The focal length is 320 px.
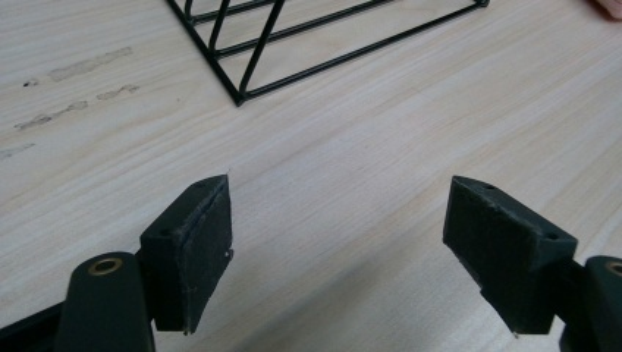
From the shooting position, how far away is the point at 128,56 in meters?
0.168

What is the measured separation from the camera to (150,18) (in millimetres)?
182

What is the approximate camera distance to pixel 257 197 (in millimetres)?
139

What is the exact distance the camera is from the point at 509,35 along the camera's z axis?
0.211 metres

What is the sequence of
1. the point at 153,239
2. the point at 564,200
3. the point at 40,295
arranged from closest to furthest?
the point at 153,239, the point at 40,295, the point at 564,200

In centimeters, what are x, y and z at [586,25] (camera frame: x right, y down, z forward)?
(19.6, -10.8, 22.6)

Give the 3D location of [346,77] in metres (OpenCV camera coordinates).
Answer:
(0.020, -0.055, 0.178)

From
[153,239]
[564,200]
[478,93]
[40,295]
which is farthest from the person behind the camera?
[478,93]

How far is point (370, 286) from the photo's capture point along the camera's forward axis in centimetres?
12.6

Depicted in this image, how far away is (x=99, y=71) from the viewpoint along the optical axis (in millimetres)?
161

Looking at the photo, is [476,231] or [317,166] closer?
[476,231]

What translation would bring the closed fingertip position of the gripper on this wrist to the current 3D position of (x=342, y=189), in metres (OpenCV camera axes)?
(0.005, -0.001, 0.031)

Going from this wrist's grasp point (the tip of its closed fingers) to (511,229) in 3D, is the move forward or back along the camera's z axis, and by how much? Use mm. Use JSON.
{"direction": "back", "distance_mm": 41}

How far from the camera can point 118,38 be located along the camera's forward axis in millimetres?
172

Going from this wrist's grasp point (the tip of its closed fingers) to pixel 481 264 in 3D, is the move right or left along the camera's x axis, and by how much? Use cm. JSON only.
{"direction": "right", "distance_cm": 3.5}

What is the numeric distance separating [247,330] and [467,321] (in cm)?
8.5

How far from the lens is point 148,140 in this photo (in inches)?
5.74

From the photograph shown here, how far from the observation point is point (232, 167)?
14.4 centimetres

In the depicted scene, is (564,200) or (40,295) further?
(564,200)

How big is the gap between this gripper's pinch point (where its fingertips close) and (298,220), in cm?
2.9

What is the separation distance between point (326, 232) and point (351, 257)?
0.047ft

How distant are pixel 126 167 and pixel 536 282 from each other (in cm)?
14.9

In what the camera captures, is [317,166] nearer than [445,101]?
Yes

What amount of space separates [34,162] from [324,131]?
128 millimetres

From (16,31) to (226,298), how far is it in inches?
7.10

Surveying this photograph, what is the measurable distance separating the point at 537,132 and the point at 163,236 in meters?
0.193

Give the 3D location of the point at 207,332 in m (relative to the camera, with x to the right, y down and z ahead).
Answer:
(-0.037, 0.056, 0.113)
